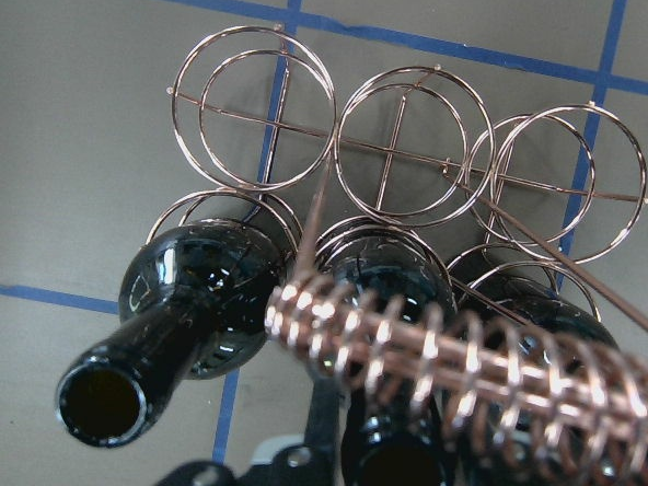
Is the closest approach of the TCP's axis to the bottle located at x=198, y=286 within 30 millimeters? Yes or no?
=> no
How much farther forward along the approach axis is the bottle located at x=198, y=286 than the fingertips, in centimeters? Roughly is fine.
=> ~4 centimeters
